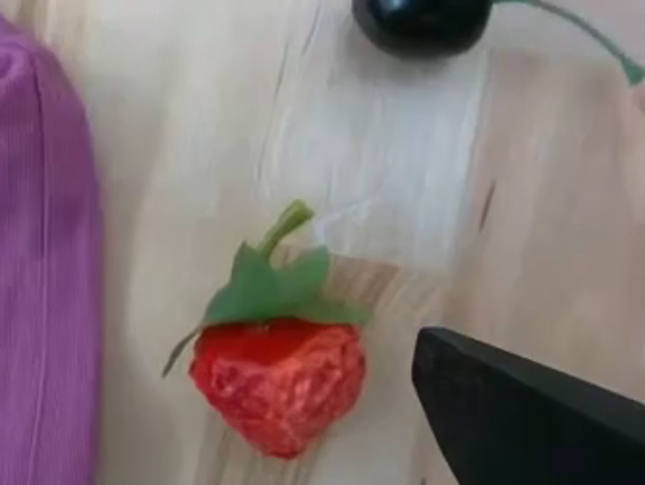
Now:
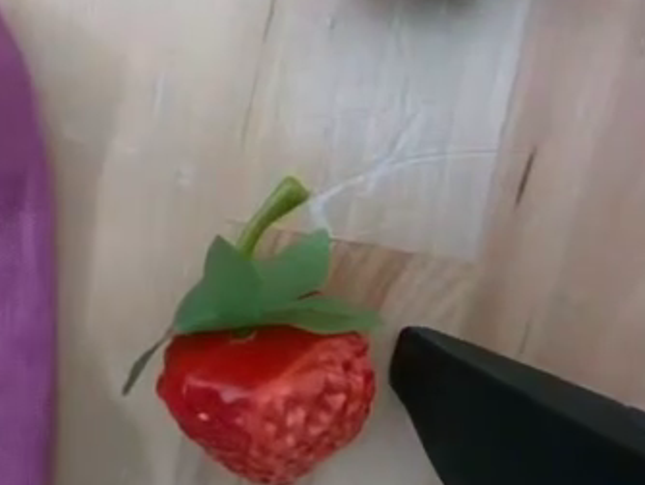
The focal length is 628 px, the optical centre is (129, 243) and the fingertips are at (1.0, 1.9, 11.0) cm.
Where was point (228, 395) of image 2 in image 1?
[249, 371]
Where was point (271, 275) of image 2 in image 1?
[284, 276]
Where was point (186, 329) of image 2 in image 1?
[214, 321]
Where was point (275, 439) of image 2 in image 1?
[286, 405]
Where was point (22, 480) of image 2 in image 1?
[74, 450]
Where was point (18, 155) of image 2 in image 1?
[77, 183]
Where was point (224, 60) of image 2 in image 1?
[244, 112]
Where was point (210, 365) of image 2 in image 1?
[234, 348]
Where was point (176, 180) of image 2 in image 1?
[202, 210]
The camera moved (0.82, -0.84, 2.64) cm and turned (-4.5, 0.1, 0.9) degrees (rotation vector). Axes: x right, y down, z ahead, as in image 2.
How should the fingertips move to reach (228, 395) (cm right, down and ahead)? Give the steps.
Same point in image 1: (249, 371)
Lens distortion: small
Corrected for the turn = (249, 371) rotated by (4.5, -0.1, -0.9) degrees = (248, 318)
Disparity in y = 318 - 395 = -77 px
Pixels from centre = 318 - 243 = 75 px
Depth = (focal length * move down - pixels from centre * move ahead) / disparity = (628 * (-0.84) - 75 * 2.64) / (-77) = (-527.52 - 198) / (-77) = -725.52 / (-77) = 9.4 cm
Right of the camera = (x - centre x) * depth / focal length = (228 - 129) * 9.4 / 628 = 1.5 cm
Down from the camera = (y - centre y) * depth / focal length = (395 - 243) * 9.4 / 628 = 2.3 cm
From the fingertips = (right, down, depth) - fingertips = (1.5, 2.3, 9.4) - (1.0, 1.9, 11.0) = (0.5, 0.4, -1.6) cm
If I closed now, would that point be between the fingertips? yes
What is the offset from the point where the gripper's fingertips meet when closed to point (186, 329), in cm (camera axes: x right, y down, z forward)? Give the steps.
Same point in image 1: (214, 321)
Lens distortion: small
Corrected for the turn = (214, 321) rotated by (4.5, -0.1, -0.9) degrees = (213, 270)
Disparity in y = 270 - 329 = -59 px
Pixels from centre = 270 - 243 = 27 px
Depth = (focal length * move down - pixels from centre * move ahead) / disparity = (628 * (-0.84) - 27 * 2.64) / (-59) = (-527.52 - 71.28) / (-59) = -598.8 / (-59) = 10.1 cm
Right of the camera = (x - centre x) * depth / focal length = (186 - 129) * 10.1 / 628 = 0.9 cm
Down from the camera = (y - centre y) * depth / focal length = (329 - 243) * 10.1 / 628 = 1.4 cm
From the fingertips = (right, down, depth) - fingertips = (0.9, 1.4, 10.1) - (1.0, 1.9, 11.0) = (-0.1, -0.5, -0.9) cm
If I closed now, would that point be between the fingertips? yes
